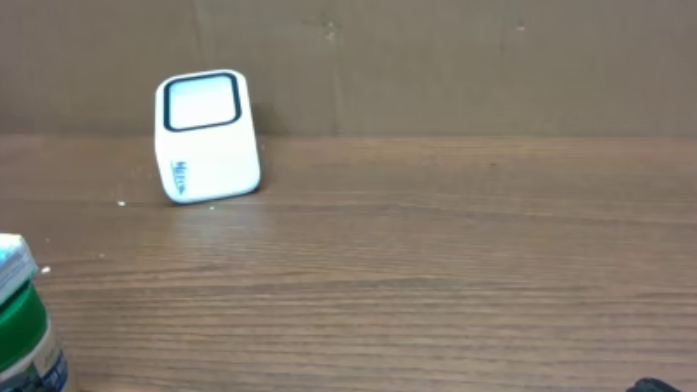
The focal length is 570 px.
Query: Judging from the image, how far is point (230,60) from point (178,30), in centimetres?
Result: about 6.6 centimetres
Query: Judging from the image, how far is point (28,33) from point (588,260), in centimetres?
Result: about 66.3 centimetres
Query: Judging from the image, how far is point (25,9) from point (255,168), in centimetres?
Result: about 37.7 centimetres
